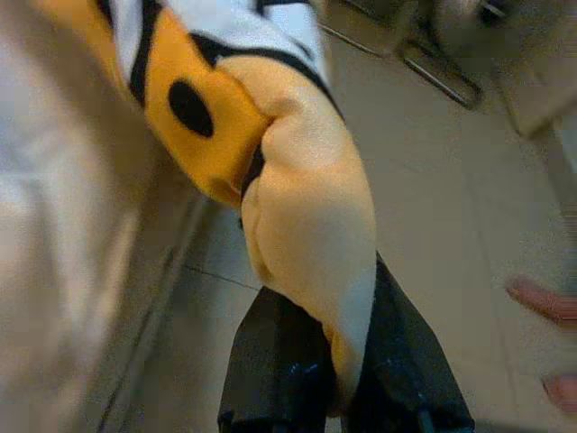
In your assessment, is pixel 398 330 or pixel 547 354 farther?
pixel 547 354

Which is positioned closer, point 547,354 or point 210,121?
point 210,121

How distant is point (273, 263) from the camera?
6.3 centimetres

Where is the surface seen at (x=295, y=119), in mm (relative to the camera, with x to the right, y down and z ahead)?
(1, -16, 61)

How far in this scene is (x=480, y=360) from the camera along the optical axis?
33.78 inches

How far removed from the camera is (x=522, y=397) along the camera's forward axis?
853 mm

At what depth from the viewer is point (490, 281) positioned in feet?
3.221

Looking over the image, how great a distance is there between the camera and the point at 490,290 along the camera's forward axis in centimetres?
96.7

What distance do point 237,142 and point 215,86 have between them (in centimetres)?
1.2

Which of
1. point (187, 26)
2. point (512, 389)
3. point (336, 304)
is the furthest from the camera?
point (512, 389)

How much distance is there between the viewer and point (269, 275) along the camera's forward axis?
6.6 centimetres

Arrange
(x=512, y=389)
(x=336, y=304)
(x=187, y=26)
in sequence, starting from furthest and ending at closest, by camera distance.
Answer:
(x=512, y=389) > (x=187, y=26) > (x=336, y=304)

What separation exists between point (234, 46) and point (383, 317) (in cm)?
5.9

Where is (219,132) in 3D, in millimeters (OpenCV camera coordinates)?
(-14, -17, 73)

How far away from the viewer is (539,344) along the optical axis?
36.87 inches

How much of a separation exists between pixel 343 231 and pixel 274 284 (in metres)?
0.017

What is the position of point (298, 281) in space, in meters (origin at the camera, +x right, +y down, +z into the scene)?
(0.001, 0.011, 0.061)

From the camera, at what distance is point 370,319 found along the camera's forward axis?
6.2 cm

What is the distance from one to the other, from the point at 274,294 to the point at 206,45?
5.3 cm

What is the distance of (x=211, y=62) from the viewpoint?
74mm

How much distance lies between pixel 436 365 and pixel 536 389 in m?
1.062

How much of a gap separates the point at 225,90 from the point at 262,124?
1.1cm

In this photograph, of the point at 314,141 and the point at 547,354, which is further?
the point at 547,354
